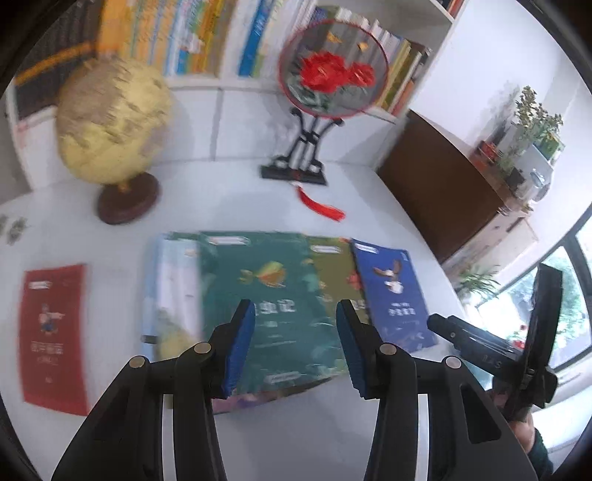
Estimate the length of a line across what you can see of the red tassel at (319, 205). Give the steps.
Actual size ≈ 11.1 cm
Endpoints: (297, 192), (342, 219)
Apparent size = √((342 − 297)² + (219 − 192)²) = 52 px
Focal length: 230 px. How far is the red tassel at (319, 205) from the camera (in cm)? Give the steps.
Distance = focal length × actual size / apparent size = 230 × 11.1 / 52 = 49.1 cm
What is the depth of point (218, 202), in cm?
40.0
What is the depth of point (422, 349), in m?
0.34
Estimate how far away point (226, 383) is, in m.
0.07
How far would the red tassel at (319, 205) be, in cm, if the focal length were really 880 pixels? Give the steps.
Distance = focal length × actual size / apparent size = 880 × 11.1 / 52 = 187.8 cm
